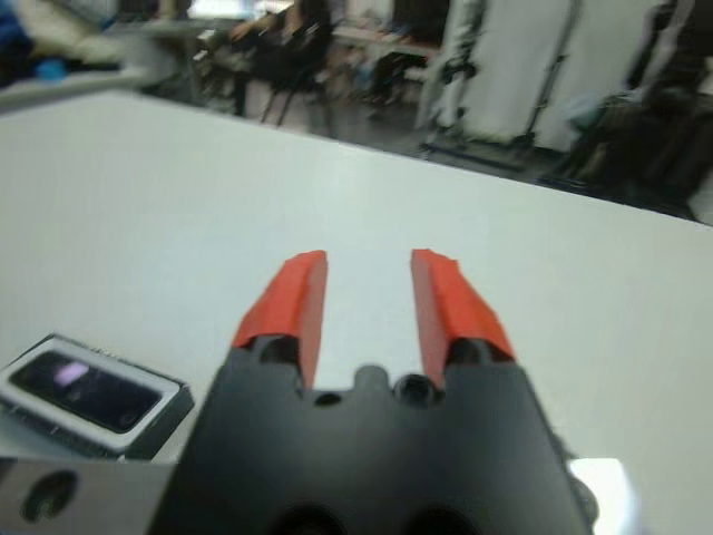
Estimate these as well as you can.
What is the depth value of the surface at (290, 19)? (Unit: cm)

approx. 210.1 cm

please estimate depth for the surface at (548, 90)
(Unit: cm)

approx. 241.7 cm

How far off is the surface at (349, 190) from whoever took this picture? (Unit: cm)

approx. 45.7 cm

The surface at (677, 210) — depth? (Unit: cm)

approx. 169.7 cm

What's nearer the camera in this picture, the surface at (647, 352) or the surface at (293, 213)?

the surface at (647, 352)

